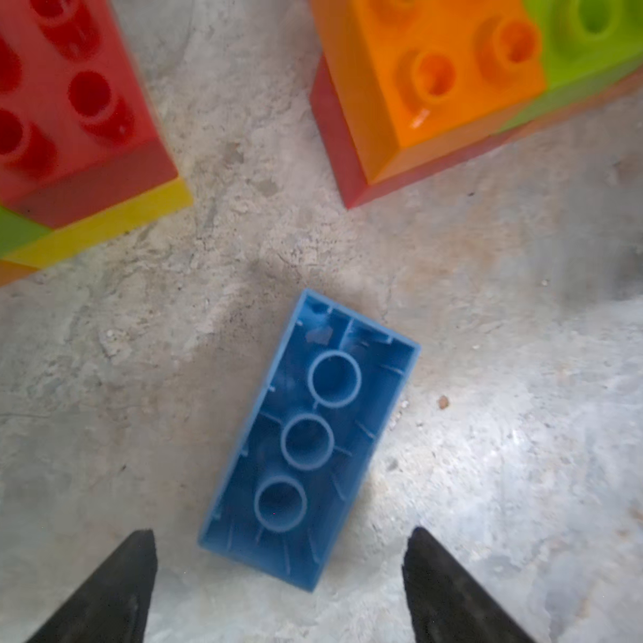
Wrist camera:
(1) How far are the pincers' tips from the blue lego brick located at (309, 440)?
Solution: From the fingertips, the distance to the blue lego brick located at (309, 440) comes to 26 millimetres.
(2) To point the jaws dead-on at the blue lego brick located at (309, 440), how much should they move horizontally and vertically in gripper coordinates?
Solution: In the gripper frame, pointing the fingers straight at the blue lego brick located at (309, 440) calls for a shift of 7 millimetres right and 24 millimetres up.
